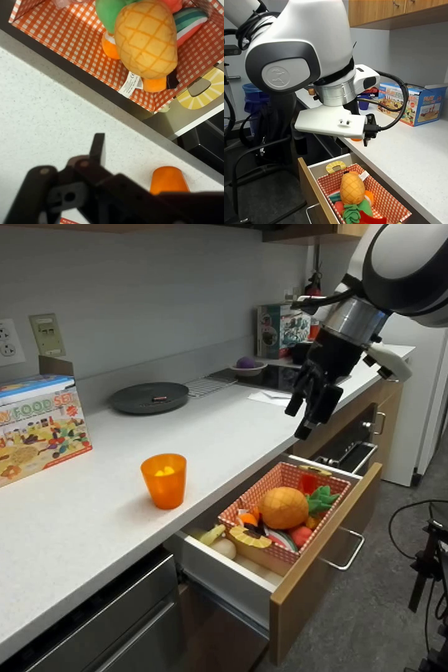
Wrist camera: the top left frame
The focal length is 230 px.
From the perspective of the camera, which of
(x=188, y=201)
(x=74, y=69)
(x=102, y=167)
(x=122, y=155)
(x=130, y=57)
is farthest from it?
(x=122, y=155)

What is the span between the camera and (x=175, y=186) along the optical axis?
0.348m

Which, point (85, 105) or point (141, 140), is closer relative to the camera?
point (85, 105)

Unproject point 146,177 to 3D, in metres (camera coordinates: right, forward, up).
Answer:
(0.063, 0.413, -0.119)

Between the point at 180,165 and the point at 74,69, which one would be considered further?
the point at 180,165

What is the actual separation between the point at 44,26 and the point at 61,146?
0.601 ft

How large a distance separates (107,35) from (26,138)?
20.3 centimetres

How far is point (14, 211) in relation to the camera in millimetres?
85

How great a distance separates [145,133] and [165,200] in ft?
0.849

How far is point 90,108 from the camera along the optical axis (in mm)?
305

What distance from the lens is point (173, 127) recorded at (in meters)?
0.430

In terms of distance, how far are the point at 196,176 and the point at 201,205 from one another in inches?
13.27

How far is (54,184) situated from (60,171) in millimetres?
13

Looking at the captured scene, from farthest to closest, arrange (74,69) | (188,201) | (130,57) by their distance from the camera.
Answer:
(74,69) → (130,57) → (188,201)

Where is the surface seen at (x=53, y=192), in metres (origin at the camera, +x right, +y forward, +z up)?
(-0.026, 0.104, -0.036)

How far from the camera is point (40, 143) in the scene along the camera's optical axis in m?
0.368

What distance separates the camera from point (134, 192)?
87mm

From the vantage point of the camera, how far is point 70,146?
36.6cm

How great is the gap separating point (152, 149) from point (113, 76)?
13.2 cm

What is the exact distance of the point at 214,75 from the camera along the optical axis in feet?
1.046

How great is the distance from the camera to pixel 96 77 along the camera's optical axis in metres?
0.343

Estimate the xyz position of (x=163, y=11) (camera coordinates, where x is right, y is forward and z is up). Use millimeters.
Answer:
(59, 261, 115)

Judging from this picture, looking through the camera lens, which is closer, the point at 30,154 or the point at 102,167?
the point at 102,167
